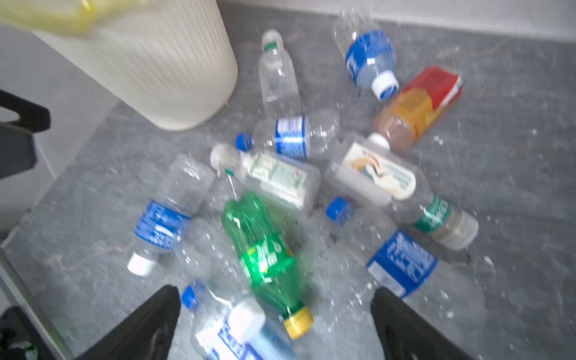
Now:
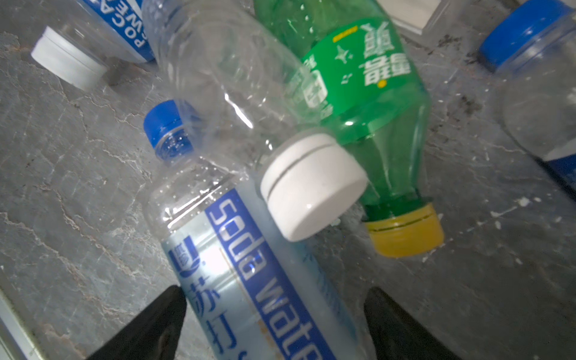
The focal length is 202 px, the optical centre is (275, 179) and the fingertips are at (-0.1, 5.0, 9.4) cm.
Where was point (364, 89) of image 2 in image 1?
[260, 272]
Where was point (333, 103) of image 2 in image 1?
[252, 278]
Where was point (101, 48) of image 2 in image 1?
[155, 254]
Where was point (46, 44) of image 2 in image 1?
[132, 260]
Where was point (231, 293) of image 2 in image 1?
out of view
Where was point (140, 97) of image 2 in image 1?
[173, 265]
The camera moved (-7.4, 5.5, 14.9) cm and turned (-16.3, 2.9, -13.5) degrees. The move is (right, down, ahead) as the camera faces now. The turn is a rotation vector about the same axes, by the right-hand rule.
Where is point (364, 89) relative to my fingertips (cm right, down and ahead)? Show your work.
In image 1: (260, 272)
Lens distortion: small
With the camera's turn undone = (260, 272) rotated by (16.3, -2.9, 13.5) degrees = (238, 203)
Shift in x = 238 - 364 = -126 px
Pixels from centre = 238 - 275 = -37 px
Depth = (focal length * move right - pixels from centre * move ahead) / shift = (202 * (-7.4) - (-37) * 14.9) / (-126) = (-1494.8 - (-551.3)) / (-126) = -943.5 / (-126) = 7.5 cm
Right of the camera ~ 3.3 cm
Down from the camera ~ -3.1 cm
Offset = (right, down, depth) - fingertips = (3.3, -3.1, 7.5) - (-0.1, 5.0, 9.4) = (3.4, -8.1, -1.9) cm
Between the fingers? no
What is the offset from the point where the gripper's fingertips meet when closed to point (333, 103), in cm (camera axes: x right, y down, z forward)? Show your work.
In image 1: (252, 278)
Lens distortion: small, but non-square pixels can throw off triangulation
Depth ~ 8.2 cm
Right of the camera ~ 2.4 cm
Down from the camera ~ -2.9 cm
Offset = (right, down, depth) - fingertips = (2.4, -2.9, 8.2) - (-0.1, 5.0, 9.4) = (2.5, -7.9, -1.2) cm
Between the fingers? no
